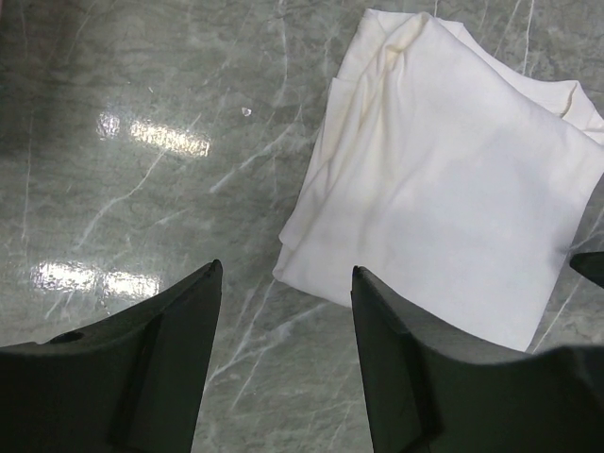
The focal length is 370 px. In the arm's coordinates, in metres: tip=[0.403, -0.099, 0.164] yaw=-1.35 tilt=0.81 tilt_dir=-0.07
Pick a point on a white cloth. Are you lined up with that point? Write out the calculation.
White cloth: at (456, 169)
Spot straight below the gripper: (240, 230)
Error right in the image ≈ 0.174 m
Error up in the image ≈ 0.050 m
Image right, in the arm's axes = (cos(yaw), sin(yaw)) = (cos(-1.35), sin(-1.35)) = (0.219, -0.976)
Image up, in the arm's axes = (-sin(yaw), cos(yaw)) = (0.976, 0.219)
Move = error right × image right + error up × image up = 0.174 × (0.219, -0.976) + 0.050 × (0.976, 0.219) = (0.087, -0.159) m
New position = tip + move = (0.403, -0.099) + (0.087, -0.159) = (0.490, -0.258) m
Distance to move = √(0.087² + (-0.159)²) = 0.181 m
Lined up (within 0.02 m)? 0.181 ≥ 0.02, so no
